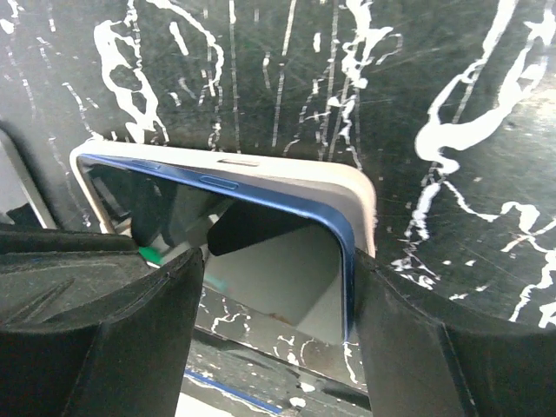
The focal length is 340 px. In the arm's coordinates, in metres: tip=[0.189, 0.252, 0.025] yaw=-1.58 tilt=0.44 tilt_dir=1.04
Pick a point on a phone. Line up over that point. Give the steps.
Phone: at (279, 249)
Spot straight below the gripper: (275, 257)
Offset right in the image: about 0.005 m
Offset up in the image: about 0.014 m
Image right, in the arm's axes = (cos(yaw), sin(yaw)) = (cos(-1.58), sin(-1.58)) = (-0.009, -1.000)
Image up, in the arm's axes = (-sin(yaw), cos(yaw)) = (1.000, -0.009)
Move = offset right * image right + offset up * image up = 0.005 * (-0.009, -1.000) + 0.014 * (1.000, -0.009) = (0.014, -0.005) m
Goal = tip + move = (0.189, 0.252) + (0.014, -0.005) = (0.203, 0.247) m
Length of the move = sqrt(0.014^2 + (-0.005)^2) = 0.015 m
Lined up before moving (within 0.02 m)? 0.015 < 0.02, so yes
